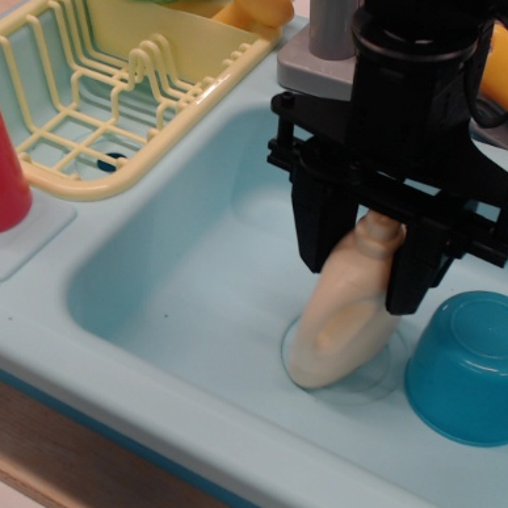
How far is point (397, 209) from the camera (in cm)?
29.0
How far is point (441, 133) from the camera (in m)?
0.273
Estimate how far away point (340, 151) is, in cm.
30.4
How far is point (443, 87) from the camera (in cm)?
25.2
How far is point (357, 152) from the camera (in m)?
0.277
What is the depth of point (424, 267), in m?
0.284
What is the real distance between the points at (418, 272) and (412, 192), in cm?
2.9
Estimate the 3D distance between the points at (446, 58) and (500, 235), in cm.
6.8
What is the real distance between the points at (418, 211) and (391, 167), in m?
0.023
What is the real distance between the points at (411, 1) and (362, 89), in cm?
3.6
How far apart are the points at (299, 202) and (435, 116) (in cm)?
6.7
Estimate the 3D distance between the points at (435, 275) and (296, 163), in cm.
6.5
